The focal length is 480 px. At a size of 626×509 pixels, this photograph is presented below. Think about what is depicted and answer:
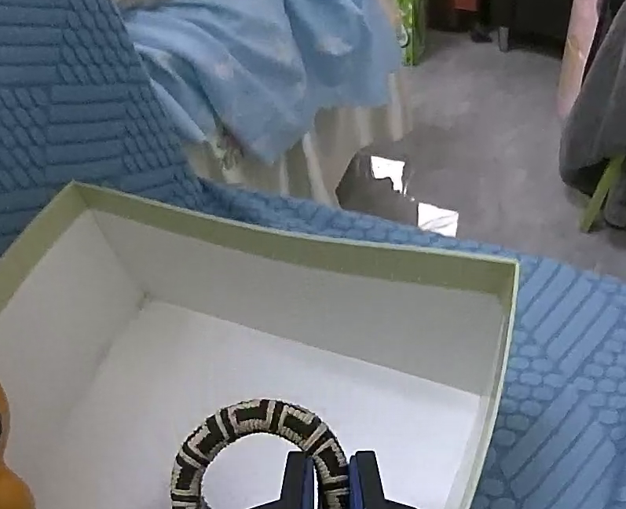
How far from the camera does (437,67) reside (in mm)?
1314

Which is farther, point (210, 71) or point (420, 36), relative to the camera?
point (420, 36)

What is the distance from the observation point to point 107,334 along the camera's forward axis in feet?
0.972

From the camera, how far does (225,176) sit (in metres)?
0.470

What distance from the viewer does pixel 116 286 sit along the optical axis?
29.8 centimetres

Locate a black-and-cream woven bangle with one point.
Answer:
(242,438)

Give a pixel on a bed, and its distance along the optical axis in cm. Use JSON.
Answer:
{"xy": [250, 22], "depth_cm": 41.6}

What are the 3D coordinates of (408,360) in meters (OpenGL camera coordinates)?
(0.049, -0.053, -0.236)

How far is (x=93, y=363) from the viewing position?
286mm

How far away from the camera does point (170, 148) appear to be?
1.135ft

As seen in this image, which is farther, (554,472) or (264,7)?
(264,7)

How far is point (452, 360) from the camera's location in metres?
0.218

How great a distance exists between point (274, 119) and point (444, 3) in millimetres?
1232

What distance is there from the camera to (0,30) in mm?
209

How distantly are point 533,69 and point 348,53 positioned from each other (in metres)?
0.993

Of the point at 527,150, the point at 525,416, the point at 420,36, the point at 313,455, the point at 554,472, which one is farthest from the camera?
the point at 420,36

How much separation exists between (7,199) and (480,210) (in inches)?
33.11

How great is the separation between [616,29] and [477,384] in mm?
696

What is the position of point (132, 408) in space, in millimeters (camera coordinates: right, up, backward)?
(-111, -90, -268)
